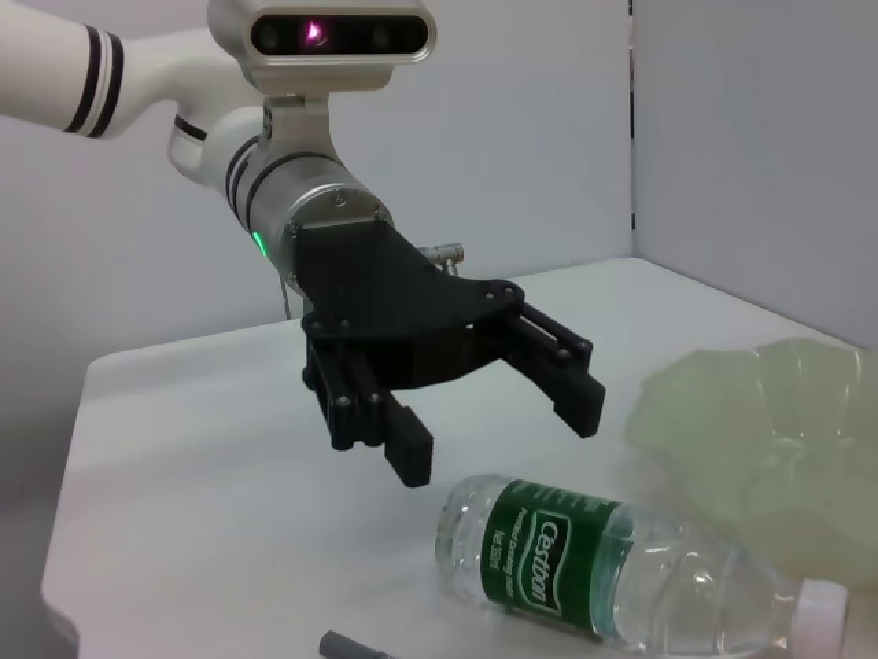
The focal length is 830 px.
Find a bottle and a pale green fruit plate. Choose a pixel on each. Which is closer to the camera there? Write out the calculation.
Bottle: pixel (641, 580), depth: about 35.6 cm
Pale green fruit plate: pixel (763, 433), depth: about 52.1 cm
Comparison: 35.6 < 52.1
Answer: bottle
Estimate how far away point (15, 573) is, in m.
0.867
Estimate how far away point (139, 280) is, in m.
0.807
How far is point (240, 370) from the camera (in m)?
0.739
